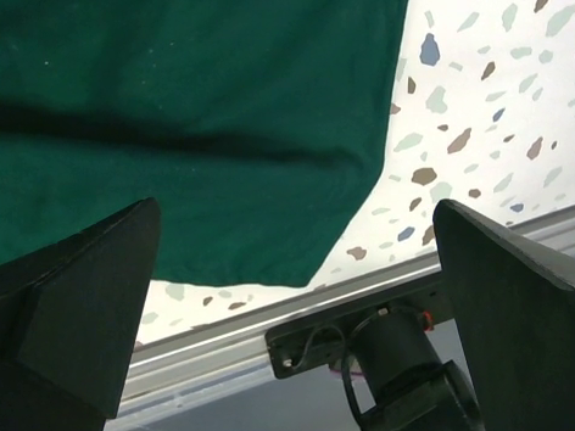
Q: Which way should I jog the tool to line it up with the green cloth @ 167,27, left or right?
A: Left.
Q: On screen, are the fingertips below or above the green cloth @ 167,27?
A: Below.
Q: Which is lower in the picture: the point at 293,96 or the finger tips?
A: The finger tips.
